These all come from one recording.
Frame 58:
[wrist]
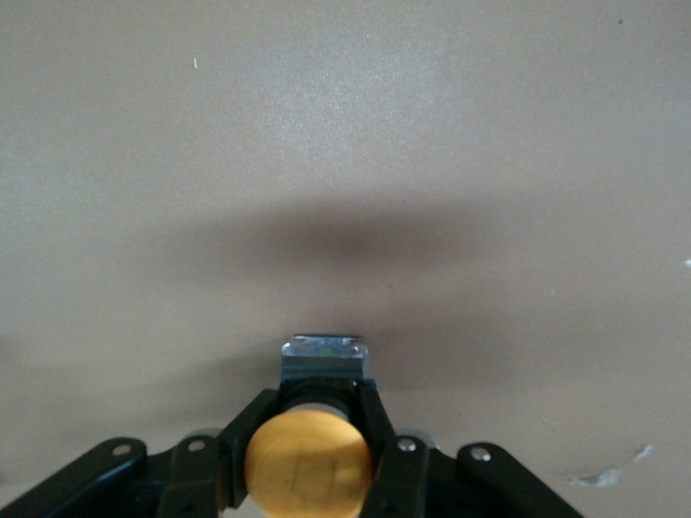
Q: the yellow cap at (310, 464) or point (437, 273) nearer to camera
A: the yellow cap at (310, 464)
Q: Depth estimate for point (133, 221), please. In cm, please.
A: 18.5 centimeters
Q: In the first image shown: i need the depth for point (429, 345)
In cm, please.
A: 19.4 centimeters
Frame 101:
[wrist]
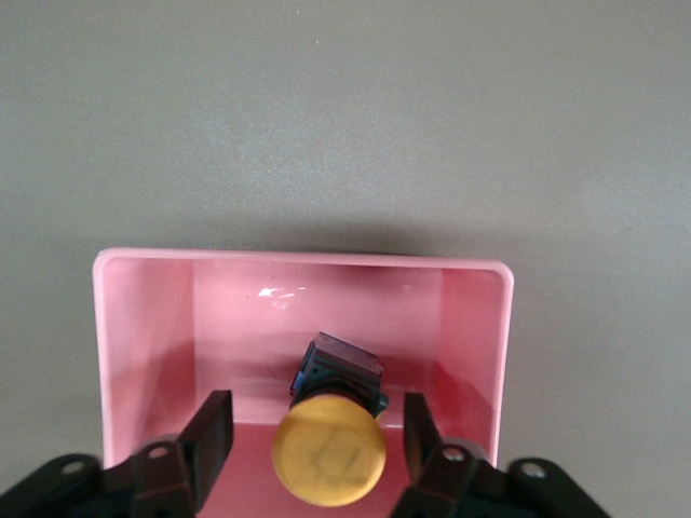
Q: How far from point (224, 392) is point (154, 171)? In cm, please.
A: 12.1 centimeters
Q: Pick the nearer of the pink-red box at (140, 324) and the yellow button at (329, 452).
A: the yellow button
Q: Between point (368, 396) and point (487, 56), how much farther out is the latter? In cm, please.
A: 3.1 centimeters
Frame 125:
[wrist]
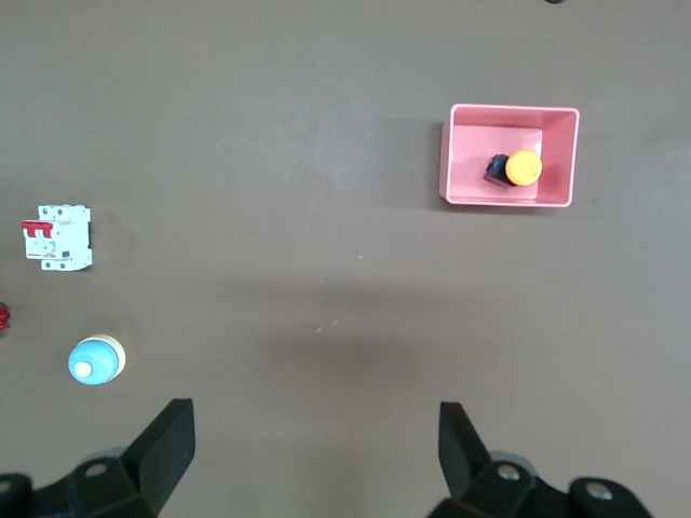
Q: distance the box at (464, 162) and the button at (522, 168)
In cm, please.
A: 9.2 centimeters
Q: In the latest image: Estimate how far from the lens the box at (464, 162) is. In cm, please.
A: 53.3 centimeters
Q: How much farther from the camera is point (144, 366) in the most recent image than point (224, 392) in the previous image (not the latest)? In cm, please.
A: 41.3 centimeters
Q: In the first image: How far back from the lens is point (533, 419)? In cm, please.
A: 20.1 centimeters
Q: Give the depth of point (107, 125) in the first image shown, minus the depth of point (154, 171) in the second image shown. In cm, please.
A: -3.2 centimeters
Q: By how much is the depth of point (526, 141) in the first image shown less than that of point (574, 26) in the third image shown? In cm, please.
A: 34.0 centimeters
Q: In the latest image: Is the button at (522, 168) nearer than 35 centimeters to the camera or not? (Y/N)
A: N
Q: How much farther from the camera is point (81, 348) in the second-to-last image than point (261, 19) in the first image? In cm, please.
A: 5.4 centimeters
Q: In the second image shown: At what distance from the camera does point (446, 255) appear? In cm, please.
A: 21.4 centimeters
